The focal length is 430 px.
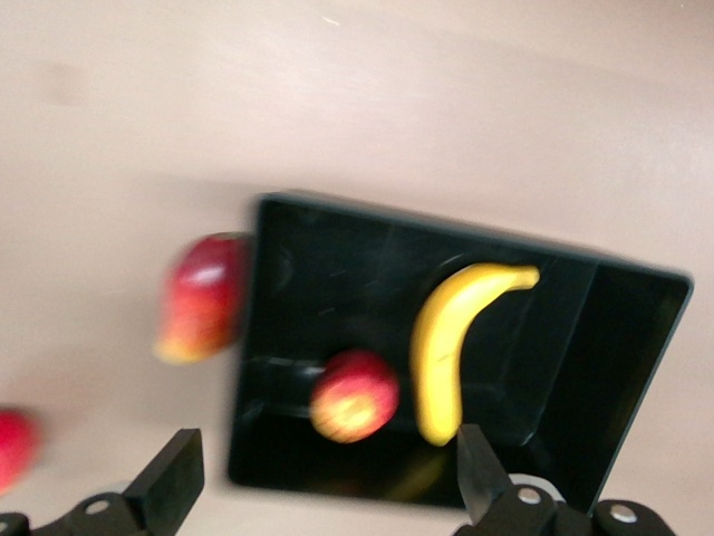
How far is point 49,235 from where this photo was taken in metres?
0.368

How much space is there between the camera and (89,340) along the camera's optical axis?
15.83 inches

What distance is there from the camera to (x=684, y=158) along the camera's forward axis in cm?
38.1

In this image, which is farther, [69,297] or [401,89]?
[69,297]

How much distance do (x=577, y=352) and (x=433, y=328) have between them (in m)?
0.155

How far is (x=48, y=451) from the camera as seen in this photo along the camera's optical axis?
43.8 centimetres

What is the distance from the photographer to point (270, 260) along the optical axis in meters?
0.389

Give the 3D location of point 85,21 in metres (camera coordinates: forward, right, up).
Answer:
(0.319, -0.205, 0.187)

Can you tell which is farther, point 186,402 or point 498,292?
point 186,402

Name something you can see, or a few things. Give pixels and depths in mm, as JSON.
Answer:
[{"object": "banana", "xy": [451, 341], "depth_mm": 376}, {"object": "box", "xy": [625, 336], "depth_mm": 363}, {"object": "elongated red-and-yellow fruit", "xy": [202, 296], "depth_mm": 336}, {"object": "apple", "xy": [354, 395], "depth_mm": 373}]

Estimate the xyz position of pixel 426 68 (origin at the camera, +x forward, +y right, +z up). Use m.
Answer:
(0.345, 0.053, 0.164)

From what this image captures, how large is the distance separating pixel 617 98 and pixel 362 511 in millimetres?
489

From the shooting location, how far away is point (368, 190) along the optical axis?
37.4 centimetres

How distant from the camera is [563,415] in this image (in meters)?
0.421

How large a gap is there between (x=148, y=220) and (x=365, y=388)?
0.236 m

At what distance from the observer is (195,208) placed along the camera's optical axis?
0.370m

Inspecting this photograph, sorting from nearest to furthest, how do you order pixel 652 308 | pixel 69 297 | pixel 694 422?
1. pixel 652 308
2. pixel 69 297
3. pixel 694 422

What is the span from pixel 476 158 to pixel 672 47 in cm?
17.8
